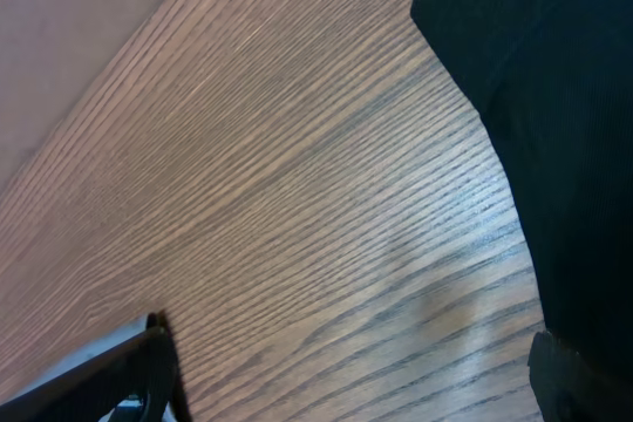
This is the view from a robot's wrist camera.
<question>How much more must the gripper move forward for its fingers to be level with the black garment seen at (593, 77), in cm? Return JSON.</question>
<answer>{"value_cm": 7.4}</answer>
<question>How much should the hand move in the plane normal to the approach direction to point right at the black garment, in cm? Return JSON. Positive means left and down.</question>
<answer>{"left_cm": -8.8, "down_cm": -5.8}</answer>
